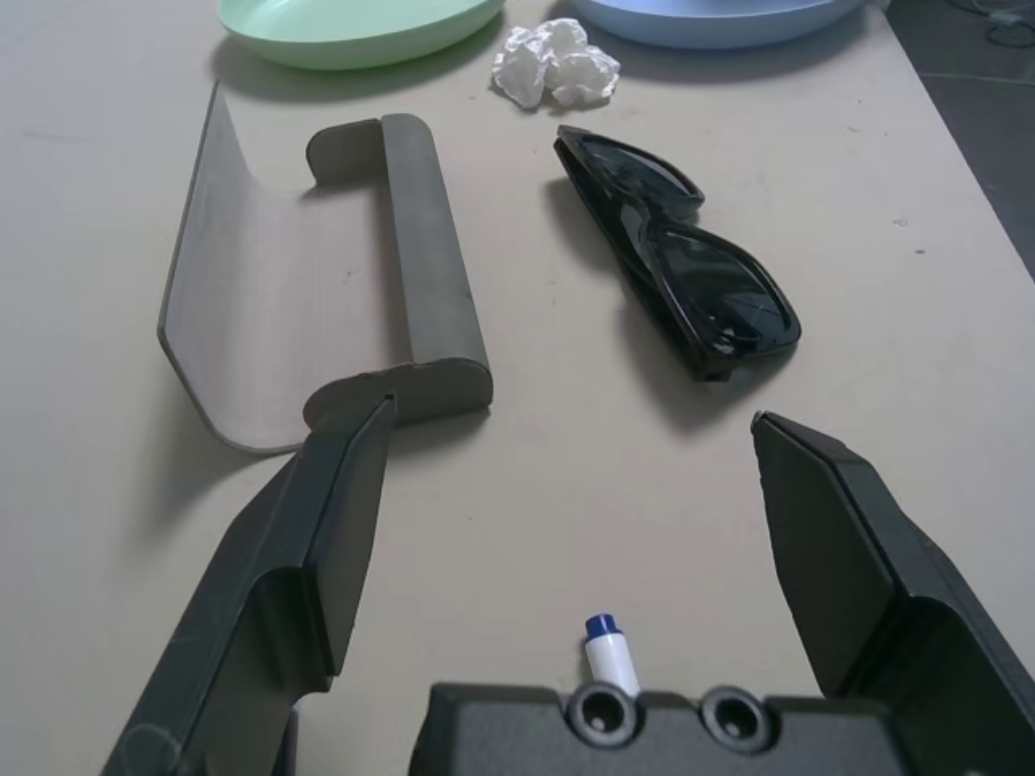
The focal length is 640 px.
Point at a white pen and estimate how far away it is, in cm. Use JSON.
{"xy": [605, 653], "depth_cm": 15.3}
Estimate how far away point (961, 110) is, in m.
1.642
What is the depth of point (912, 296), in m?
0.227
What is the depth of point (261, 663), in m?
0.077
